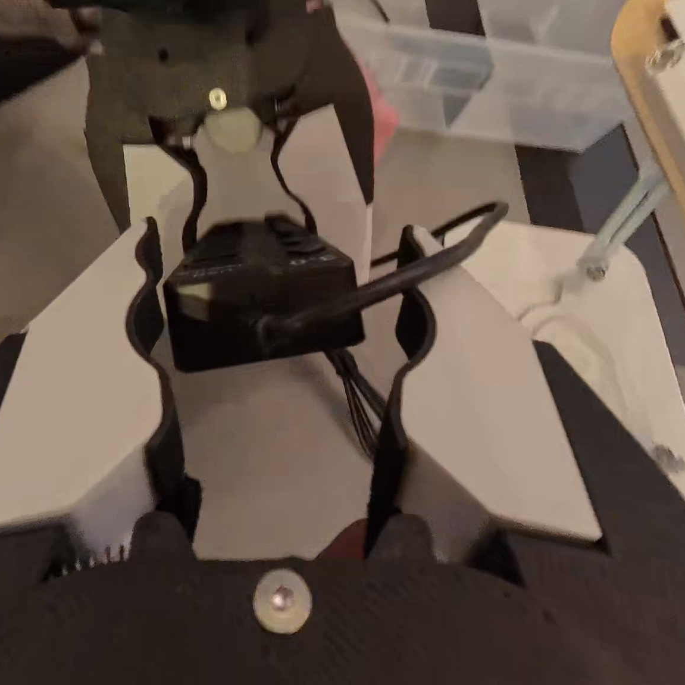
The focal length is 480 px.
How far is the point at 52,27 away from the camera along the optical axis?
0.663 feet

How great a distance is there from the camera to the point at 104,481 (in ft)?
0.212

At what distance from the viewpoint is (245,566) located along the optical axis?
0.056 metres

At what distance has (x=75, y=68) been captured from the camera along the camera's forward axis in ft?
1.125

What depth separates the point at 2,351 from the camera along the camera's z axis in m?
0.079

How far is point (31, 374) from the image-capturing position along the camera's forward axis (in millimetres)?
76

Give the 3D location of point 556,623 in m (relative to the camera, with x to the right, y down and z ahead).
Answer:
(0.021, 0.027, 0.057)

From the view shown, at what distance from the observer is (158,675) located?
0.048 m

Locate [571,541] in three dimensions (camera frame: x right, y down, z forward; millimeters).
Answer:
(27, 23, 68)

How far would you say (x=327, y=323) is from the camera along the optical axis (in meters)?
0.110

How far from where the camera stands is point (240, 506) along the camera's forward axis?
0.284m
